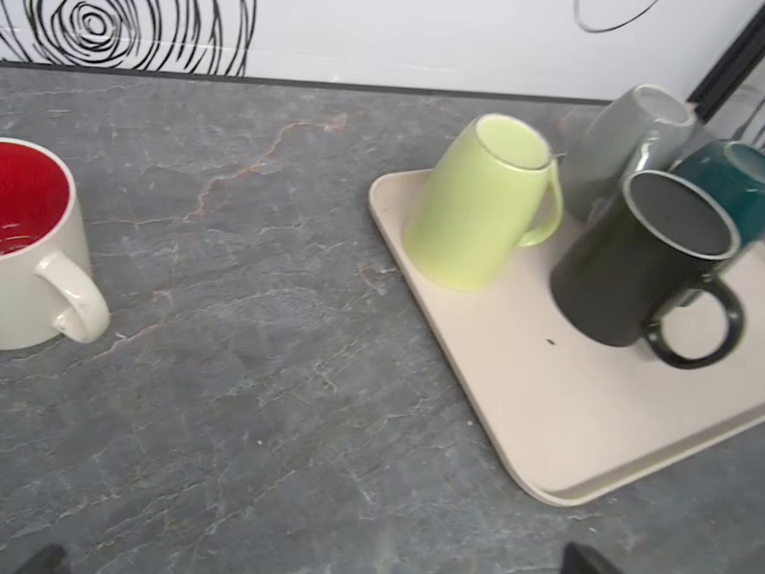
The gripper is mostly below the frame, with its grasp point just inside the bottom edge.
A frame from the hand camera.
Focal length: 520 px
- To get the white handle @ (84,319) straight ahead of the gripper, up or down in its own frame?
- Down
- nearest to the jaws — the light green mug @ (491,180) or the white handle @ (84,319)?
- The white handle
